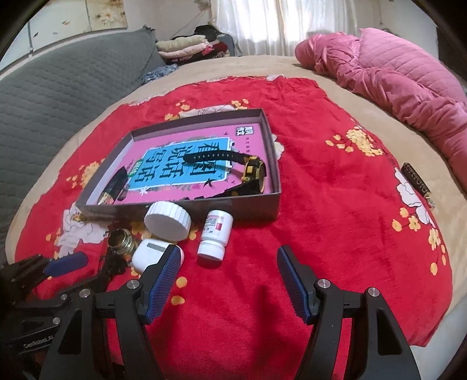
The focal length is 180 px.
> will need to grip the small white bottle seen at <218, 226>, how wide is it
Roughly 2.6 cm
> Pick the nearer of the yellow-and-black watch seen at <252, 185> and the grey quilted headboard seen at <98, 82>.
The yellow-and-black watch
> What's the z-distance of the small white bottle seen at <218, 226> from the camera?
Roughly 17.0 cm
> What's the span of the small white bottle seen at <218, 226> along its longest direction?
Roughly 4.8 cm
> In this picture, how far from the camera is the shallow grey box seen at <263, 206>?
Roughly 17.7 cm
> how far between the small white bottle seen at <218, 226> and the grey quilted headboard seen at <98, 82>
Roughly 117.4 cm
